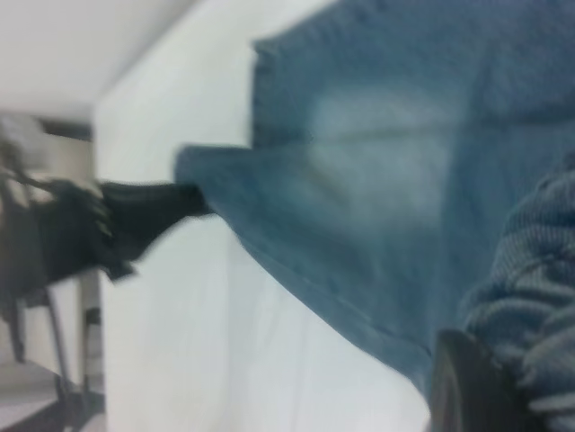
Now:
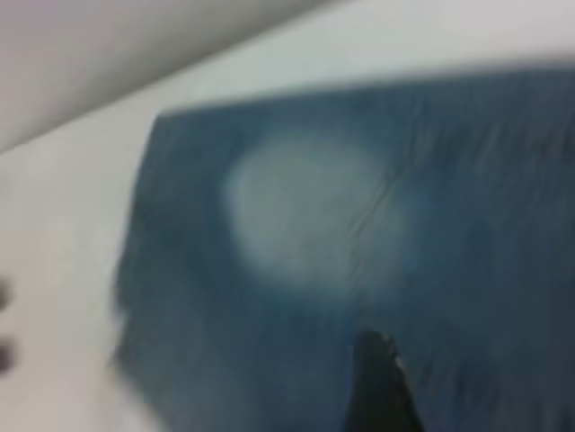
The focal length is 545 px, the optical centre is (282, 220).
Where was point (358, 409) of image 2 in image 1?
on the gripper
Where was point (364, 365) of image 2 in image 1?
on the gripper
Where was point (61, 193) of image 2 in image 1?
[174, 107]
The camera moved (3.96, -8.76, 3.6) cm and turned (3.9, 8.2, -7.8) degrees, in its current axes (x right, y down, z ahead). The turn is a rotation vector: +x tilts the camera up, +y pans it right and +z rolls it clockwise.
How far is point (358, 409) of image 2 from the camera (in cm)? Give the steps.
In image 1: it moves with the camera, so can't triangulate
Depth ≈ 9.3 cm
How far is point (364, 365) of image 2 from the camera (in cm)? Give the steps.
In image 1: it moves with the camera, so can't triangulate
Depth ≈ 10.9 cm
